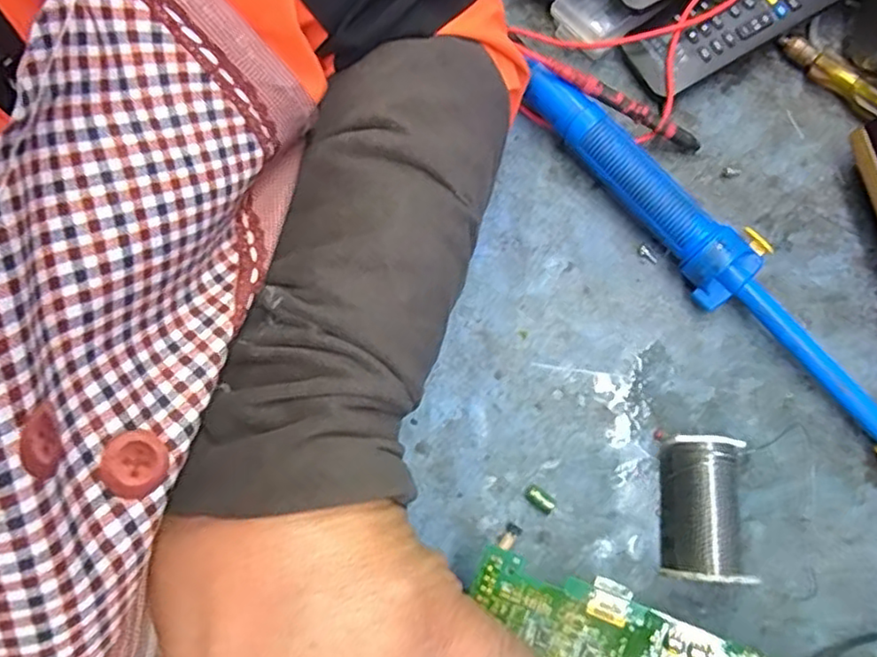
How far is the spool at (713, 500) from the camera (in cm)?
30.4
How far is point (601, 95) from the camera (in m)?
0.365
